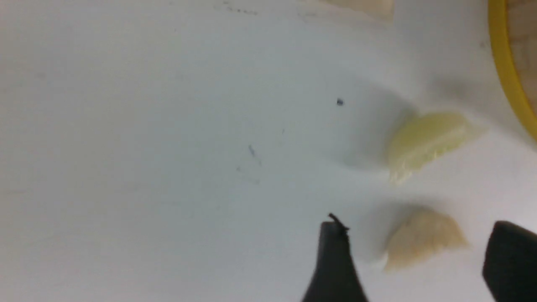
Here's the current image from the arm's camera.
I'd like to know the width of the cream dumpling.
It measures about 0.032 metres.

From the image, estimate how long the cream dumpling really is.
About 0.050 metres.

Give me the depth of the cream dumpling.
I'd estimate 0.245 metres.

